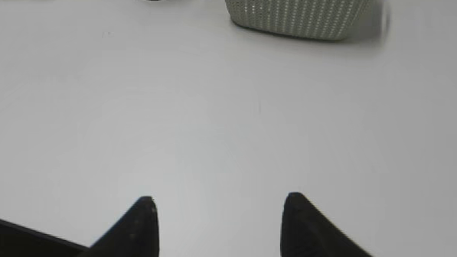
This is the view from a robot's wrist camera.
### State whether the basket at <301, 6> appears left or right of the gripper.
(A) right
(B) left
A

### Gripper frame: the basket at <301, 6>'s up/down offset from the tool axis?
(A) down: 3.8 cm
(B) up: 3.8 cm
B

